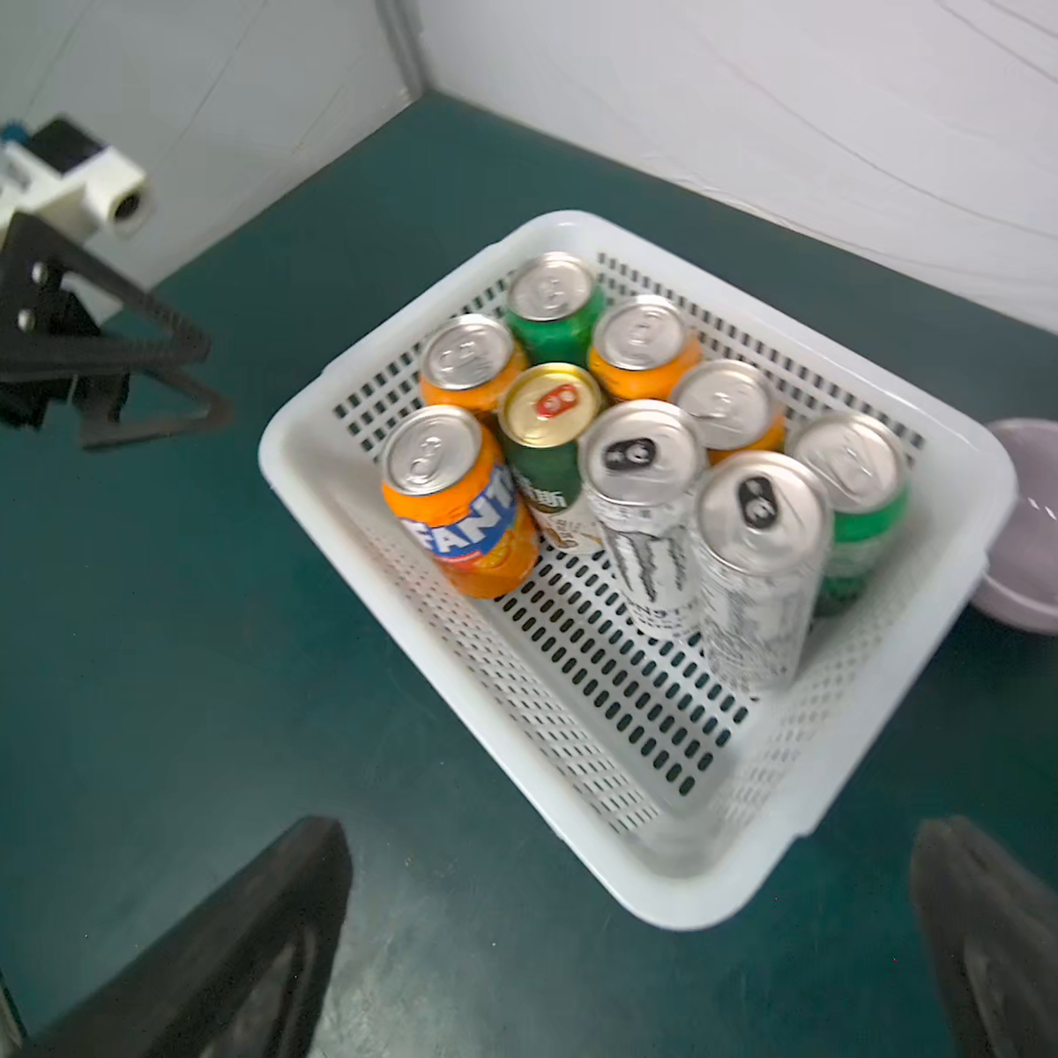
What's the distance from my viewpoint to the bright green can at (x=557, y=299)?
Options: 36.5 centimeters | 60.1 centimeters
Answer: 36.5 centimeters
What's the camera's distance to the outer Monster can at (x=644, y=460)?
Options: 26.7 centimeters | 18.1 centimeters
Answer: 26.7 centimeters
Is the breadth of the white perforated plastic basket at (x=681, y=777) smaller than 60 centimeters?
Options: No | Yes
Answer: Yes
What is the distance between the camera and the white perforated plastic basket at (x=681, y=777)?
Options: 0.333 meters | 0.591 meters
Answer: 0.333 meters
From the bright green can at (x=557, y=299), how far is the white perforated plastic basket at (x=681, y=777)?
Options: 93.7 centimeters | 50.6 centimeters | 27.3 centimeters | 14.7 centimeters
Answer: 27.3 centimeters
